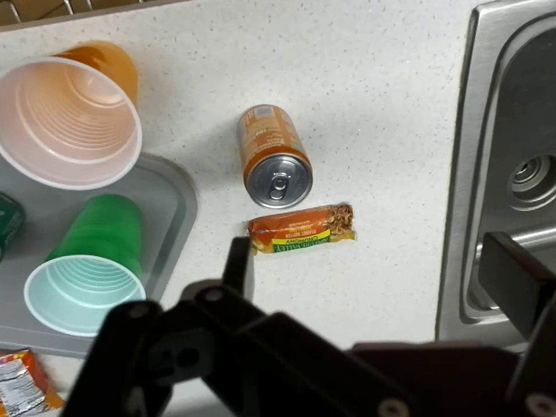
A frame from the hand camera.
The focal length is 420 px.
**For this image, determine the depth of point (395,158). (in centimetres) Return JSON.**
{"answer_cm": 46.5}

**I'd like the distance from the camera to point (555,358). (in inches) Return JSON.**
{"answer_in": 3.1}

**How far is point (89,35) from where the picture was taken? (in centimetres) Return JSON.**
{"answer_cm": 35.3}

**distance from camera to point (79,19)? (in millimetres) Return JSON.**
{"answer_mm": 346}

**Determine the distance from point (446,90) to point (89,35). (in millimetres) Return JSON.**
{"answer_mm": 338}

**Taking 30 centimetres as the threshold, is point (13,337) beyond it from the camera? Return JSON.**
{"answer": true}

